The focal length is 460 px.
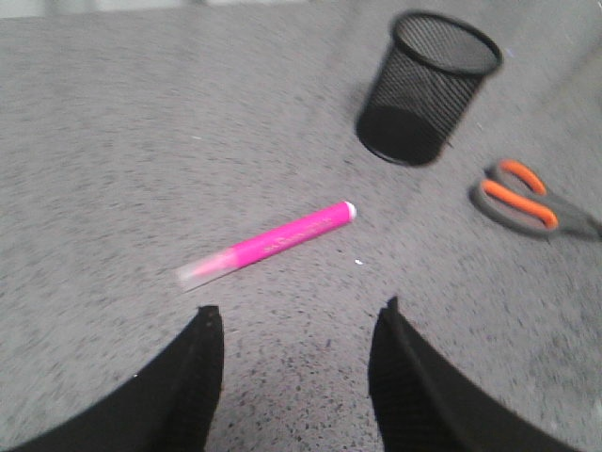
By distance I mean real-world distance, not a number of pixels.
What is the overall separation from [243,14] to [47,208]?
0.309m

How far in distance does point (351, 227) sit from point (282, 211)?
5.1 centimetres

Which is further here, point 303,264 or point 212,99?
point 212,99

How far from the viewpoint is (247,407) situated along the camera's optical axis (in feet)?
0.796

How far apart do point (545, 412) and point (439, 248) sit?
0.387ft

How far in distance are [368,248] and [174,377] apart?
25.5 cm

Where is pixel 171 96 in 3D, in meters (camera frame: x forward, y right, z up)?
(0.392, -0.109, 0.093)

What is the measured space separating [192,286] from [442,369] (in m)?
0.216

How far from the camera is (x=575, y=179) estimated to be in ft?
1.367

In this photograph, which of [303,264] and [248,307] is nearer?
[248,307]

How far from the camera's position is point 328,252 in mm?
317

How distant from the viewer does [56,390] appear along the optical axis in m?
0.231

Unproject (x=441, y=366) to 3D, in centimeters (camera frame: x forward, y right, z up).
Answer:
(8.6, 2.6, -2.9)

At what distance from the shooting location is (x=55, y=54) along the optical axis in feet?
1.309

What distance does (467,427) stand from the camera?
6.8cm

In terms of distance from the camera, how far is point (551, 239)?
1.186ft

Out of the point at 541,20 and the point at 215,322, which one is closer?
the point at 215,322

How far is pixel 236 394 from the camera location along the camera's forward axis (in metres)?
0.246

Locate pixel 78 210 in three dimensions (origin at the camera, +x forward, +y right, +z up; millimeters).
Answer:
(301, -144, -2)

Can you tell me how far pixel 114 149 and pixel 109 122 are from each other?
2.9 cm

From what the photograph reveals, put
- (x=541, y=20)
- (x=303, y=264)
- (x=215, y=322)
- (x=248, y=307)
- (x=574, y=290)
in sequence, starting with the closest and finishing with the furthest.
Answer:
1. (x=215, y=322)
2. (x=248, y=307)
3. (x=303, y=264)
4. (x=574, y=290)
5. (x=541, y=20)

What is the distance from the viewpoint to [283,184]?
1.149ft

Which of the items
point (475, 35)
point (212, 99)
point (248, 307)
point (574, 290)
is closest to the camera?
point (248, 307)
